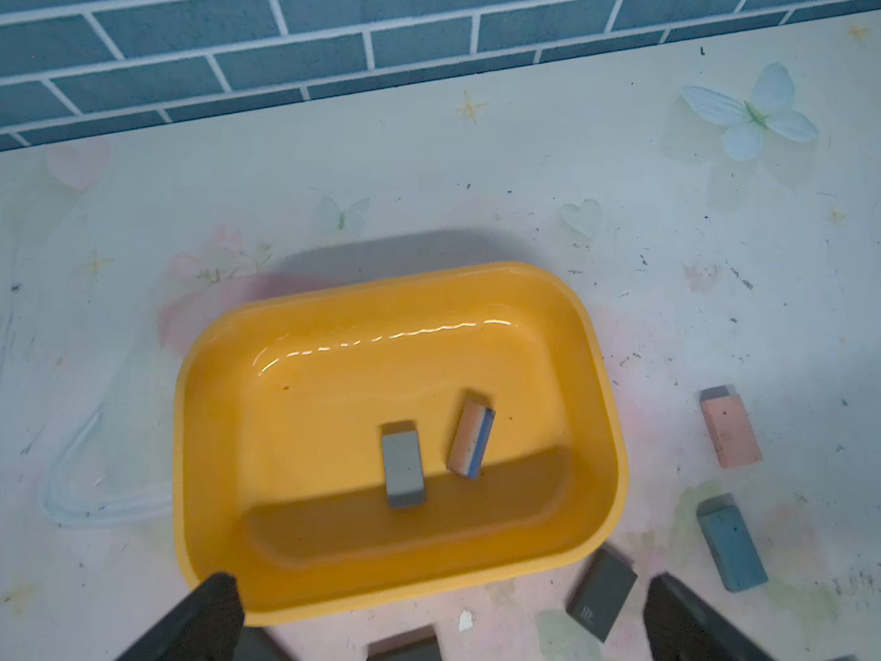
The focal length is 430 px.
In the gripper's forward direction, the gap from the tips to the grey eraser located at <402, 463> measures 147 millimeters.
In the gripper's forward direction, the gap from the tips to the pink-and-blue eraser located at <471, 435> measures 156 millimeters.
For the fingers to line up with the storage box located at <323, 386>, the hand should shift 86 millimeters left.
I need to move sideways to line up with the grey eraser located at <402, 463>, and the move is 29 millimeters left.
